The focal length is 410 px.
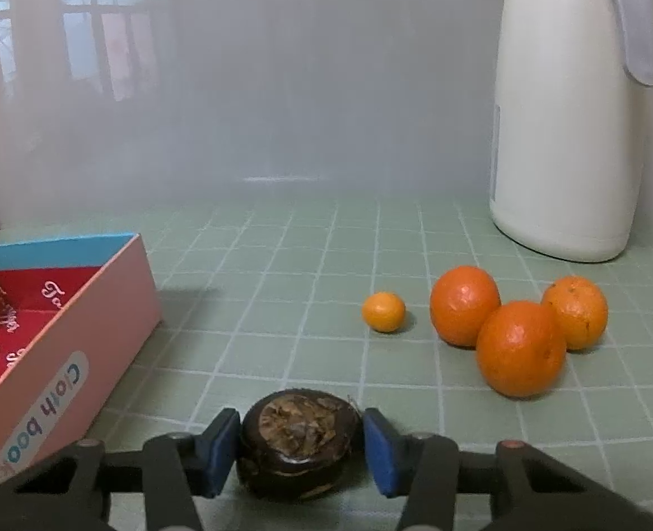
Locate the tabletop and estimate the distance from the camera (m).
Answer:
(288, 284), 0.268 m

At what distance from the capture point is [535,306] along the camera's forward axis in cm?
16.4

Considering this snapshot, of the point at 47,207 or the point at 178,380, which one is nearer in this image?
the point at 178,380

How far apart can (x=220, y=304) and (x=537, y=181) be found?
0.760 feet

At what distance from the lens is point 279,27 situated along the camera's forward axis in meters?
0.349

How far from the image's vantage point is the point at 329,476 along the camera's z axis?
4.44 inches

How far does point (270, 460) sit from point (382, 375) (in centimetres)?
9.0

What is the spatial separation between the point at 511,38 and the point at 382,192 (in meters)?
0.201

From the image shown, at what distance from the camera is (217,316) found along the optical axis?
241 mm

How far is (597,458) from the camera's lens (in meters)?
0.132

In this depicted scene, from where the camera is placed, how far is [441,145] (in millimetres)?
376

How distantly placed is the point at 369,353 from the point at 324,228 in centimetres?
15.9

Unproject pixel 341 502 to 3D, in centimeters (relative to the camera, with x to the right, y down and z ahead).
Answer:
(0.6, 8.3, 13.0)

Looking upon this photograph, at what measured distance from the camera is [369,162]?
396 mm

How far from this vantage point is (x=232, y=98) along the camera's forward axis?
1.274 feet

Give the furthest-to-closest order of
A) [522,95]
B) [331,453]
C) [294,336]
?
1. [522,95]
2. [294,336]
3. [331,453]

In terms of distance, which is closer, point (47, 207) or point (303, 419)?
point (303, 419)

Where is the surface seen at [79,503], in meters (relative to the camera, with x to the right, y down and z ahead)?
(-0.044, 0.041, 0.056)
